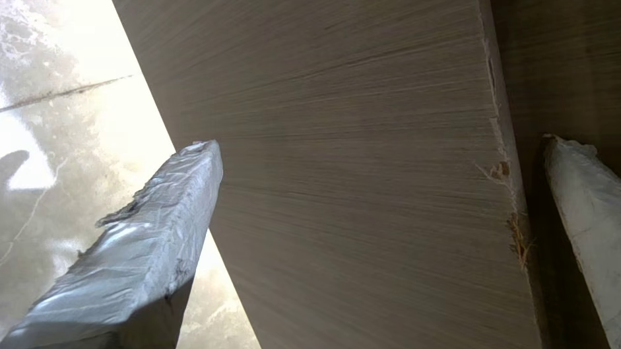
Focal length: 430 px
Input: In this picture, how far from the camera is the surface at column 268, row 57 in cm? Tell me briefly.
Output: About 17.0 centimeters from the camera.
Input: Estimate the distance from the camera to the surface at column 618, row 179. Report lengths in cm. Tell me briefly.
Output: 9.2 centimeters, roughly.
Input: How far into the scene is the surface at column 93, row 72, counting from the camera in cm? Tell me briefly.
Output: Depth: 48.8 centimeters.
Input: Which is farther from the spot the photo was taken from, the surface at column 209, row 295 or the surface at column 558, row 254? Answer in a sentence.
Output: The surface at column 209, row 295 is the farther one.
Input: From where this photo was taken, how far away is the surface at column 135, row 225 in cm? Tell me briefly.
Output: Roughly 9.0 centimeters.
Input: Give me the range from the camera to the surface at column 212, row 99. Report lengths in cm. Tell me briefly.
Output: Roughly 22.2 centimeters.
